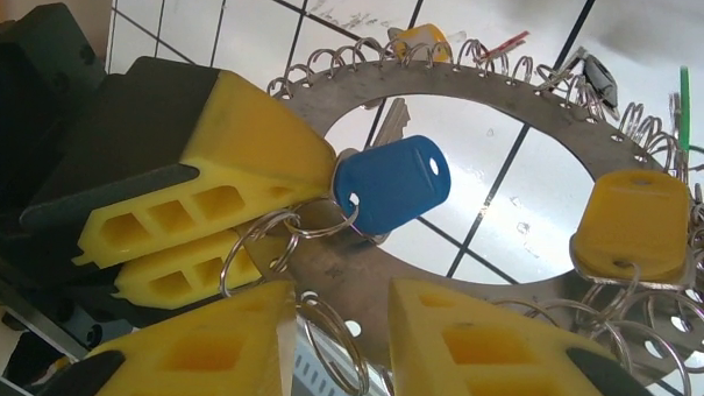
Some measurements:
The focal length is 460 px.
In this image, the yellow key at pixel 634,223 sits on the gripper's right.
The left/right gap between the gripper fingers and the blue key at pixel 392,183 measures 0.6 in to the right.
